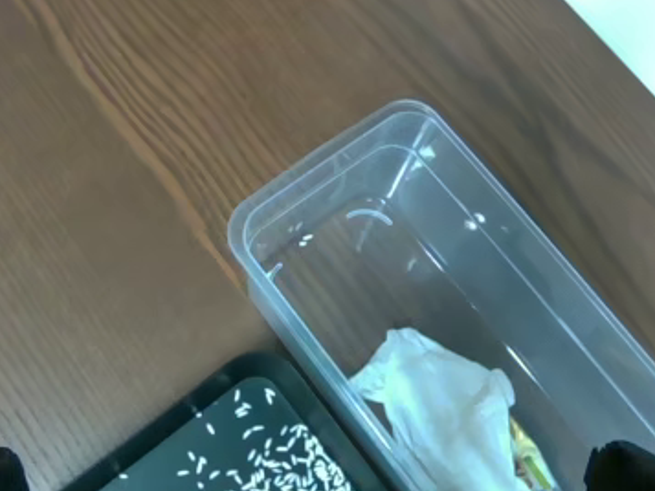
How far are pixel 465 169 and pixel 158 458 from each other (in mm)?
245

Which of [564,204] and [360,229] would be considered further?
[564,204]

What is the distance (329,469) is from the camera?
1.149 feet

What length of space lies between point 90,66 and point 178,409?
242 mm

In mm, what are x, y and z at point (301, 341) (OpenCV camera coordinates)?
(-13, 48, 294)

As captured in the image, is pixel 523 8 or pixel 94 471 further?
pixel 523 8

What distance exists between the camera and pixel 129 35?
1.387ft

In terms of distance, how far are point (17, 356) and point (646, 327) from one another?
1.351 ft

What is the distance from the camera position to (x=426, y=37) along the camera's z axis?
0.468 meters

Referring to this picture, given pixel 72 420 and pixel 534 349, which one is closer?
pixel 72 420

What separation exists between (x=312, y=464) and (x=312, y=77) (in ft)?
0.878

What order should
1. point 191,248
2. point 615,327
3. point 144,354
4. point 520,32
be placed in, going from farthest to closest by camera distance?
point 520,32 → point 191,248 → point 144,354 → point 615,327

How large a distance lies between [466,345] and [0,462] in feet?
1.106

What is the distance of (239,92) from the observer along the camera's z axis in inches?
16.69

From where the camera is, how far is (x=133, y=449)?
1.101ft

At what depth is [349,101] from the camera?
1.435 feet

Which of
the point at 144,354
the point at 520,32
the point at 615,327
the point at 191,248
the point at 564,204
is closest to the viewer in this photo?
the point at 615,327

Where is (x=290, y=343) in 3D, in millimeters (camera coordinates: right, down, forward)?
(-23, 61, 366)

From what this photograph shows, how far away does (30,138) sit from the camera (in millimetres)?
385

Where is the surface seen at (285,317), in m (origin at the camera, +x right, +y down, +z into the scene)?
(-0.021, 0.035, 0.287)

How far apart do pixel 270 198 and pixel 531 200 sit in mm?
230

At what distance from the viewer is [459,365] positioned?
0.366 meters

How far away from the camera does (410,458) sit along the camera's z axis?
33.9cm
